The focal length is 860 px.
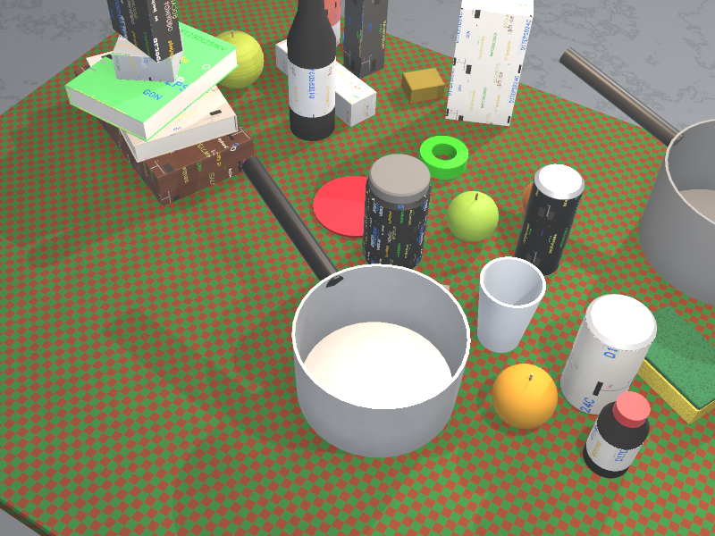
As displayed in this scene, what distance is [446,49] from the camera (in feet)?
7.79

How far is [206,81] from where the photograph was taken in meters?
1.06

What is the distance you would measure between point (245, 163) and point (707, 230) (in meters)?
0.49

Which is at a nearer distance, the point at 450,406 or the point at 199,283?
the point at 450,406

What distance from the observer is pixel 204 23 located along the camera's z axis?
1.29m

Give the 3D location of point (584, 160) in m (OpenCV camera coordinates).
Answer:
(0.298, -0.141, 1.124)

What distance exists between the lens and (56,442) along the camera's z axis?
0.84 metres

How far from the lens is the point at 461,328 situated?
84.0 centimetres

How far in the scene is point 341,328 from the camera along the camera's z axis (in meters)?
0.93

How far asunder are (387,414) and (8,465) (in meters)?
0.37

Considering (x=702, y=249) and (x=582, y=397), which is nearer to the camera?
(x=582, y=397)

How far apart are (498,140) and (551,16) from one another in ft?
4.96

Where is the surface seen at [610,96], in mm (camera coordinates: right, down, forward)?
(300, -204, 1016)

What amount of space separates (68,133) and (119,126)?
0.14 m

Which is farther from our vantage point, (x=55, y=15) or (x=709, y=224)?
(x=55, y=15)

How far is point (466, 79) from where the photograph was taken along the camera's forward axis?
1.12m

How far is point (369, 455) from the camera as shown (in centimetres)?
83.3
